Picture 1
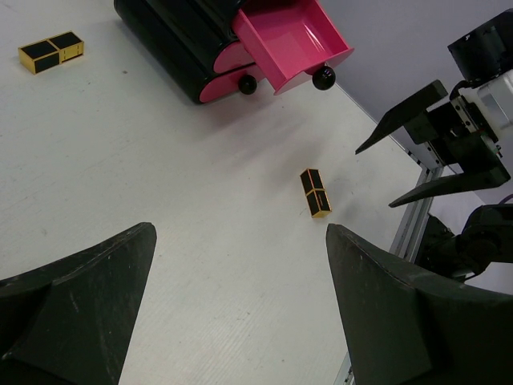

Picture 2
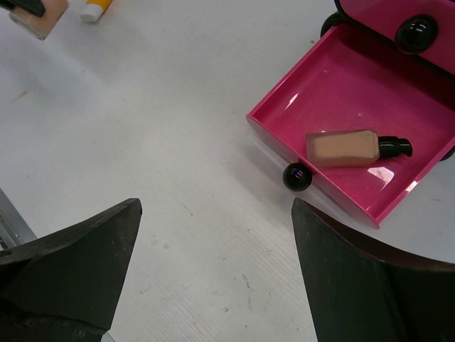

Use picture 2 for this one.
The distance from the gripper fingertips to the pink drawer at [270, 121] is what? roughly 8.1 inches
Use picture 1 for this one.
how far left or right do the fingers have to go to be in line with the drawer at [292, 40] 2.4 inches right
